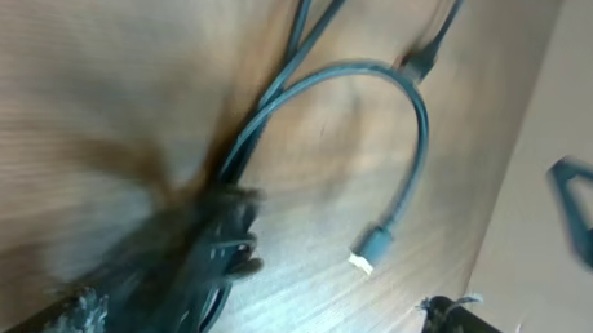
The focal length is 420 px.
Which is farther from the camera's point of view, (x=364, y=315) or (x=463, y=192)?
(x=463, y=192)

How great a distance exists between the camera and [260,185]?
236 millimetres

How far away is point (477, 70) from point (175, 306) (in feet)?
1.432

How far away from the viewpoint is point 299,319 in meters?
0.327

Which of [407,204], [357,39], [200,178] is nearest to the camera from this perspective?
[200,178]

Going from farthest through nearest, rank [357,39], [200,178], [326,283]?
[326,283], [357,39], [200,178]

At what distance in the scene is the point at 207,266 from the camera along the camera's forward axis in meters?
0.185

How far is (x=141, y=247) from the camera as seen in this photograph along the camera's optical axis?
0.182m

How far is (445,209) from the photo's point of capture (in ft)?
1.857

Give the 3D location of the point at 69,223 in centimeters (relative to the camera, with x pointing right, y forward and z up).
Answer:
(-8.5, 15.1, -2.2)

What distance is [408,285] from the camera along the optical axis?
0.548m

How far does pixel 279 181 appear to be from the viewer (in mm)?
249

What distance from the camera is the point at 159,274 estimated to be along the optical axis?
7.52 inches

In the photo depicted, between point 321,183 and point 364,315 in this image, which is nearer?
point 321,183

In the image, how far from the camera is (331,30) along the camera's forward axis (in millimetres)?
245

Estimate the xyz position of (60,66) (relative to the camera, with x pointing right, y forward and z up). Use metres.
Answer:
(-0.078, 0.132, 0.033)

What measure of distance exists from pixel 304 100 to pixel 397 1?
11.3 centimetres

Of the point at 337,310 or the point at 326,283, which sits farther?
the point at 337,310

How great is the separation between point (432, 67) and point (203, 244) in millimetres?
268

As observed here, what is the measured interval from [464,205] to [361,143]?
397 mm

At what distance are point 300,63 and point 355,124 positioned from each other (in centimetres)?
8.6

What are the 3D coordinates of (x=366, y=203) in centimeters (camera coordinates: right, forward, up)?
(5.8, 35.9, -3.1)

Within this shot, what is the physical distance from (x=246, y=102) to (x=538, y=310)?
0.862 metres
